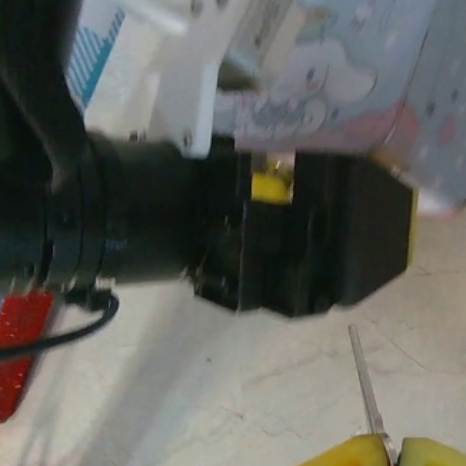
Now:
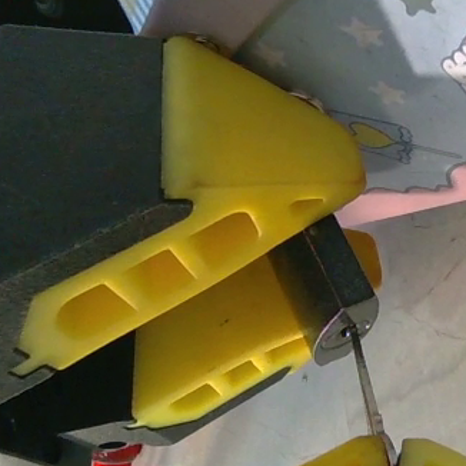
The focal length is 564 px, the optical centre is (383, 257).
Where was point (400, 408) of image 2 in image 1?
[278, 379]
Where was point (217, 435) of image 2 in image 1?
[119, 398]
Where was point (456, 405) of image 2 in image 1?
[311, 378]
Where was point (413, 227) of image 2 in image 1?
hidden
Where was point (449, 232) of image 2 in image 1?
hidden
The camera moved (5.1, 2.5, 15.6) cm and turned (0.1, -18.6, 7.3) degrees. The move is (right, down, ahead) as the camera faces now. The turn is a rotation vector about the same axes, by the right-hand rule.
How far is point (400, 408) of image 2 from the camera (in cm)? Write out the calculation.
In image 1: (278, 379)
Lens distortion: small
With the camera's turn undone = (278, 379) rotated by (-0.1, 18.6, -7.3) degrees = (479, 380)
Parallax in x = 479 - 400 = 79 px
Pixels from centre = 479 - 383 = 96 px
Depth = (focal length * move right - pixels from centre * move ahead) / parallax = (564 * 5.1 - 96 * 15.6) / 79 = (2876.4 - 1497.6) / 79 = 1378.8 / 79 = 17.5 cm
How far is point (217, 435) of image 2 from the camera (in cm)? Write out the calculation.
In image 1: (119, 398)
Lens distortion: small
With the camera's turn undone = (119, 398) rotated by (-0.1, 18.6, -7.3) degrees = (336, 406)
Parallax in x = 336 - 217 = 119 px
Pixels from centre = 336 - 383 = -47 px
Depth = (focal length * move right - pixels from centre * move ahead) / parallax = (564 * 5.1 - (-47) * 15.6) / 119 = (2876.4 - (-733.2)) / 119 = 3609.6 / 119 = 30.3 cm
